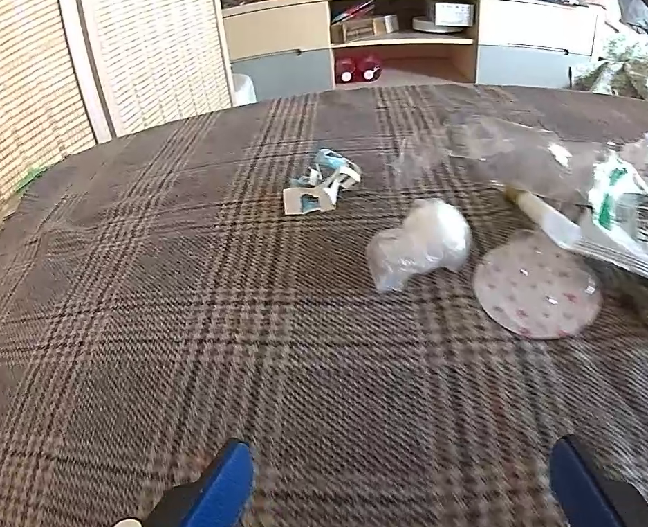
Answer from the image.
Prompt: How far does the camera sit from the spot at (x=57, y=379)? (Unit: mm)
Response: 205

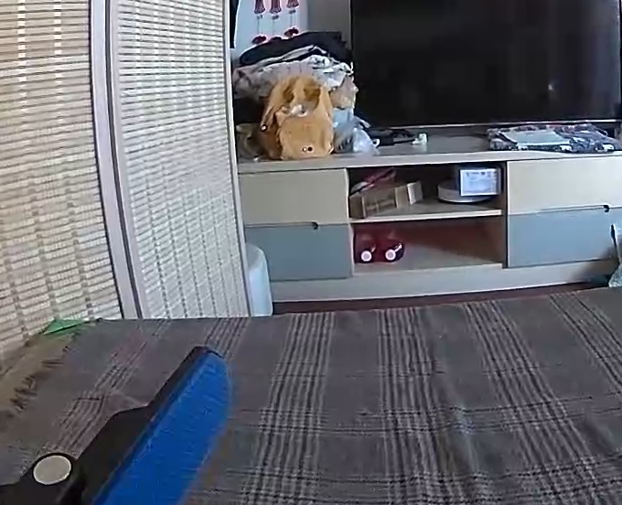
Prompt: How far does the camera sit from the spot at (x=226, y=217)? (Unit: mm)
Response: 1295

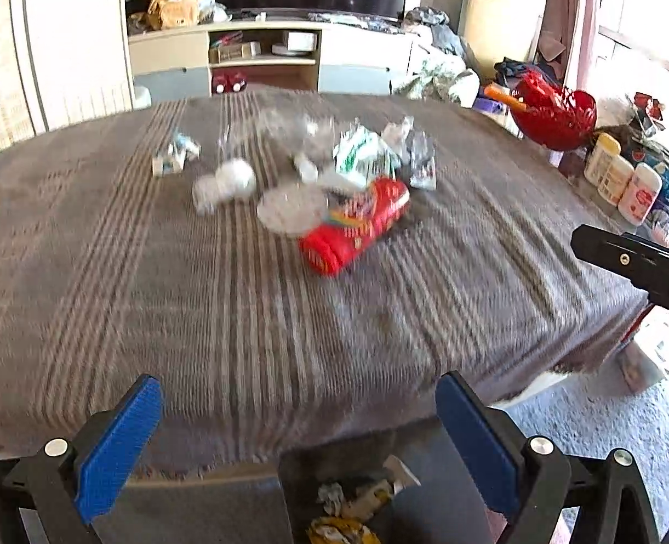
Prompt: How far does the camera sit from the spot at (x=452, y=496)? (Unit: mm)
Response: 378

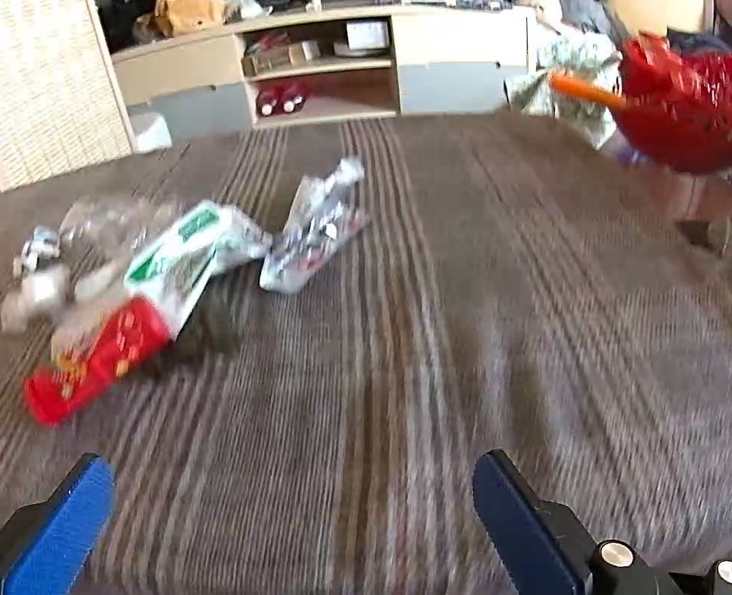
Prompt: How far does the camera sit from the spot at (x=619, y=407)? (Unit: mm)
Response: 210

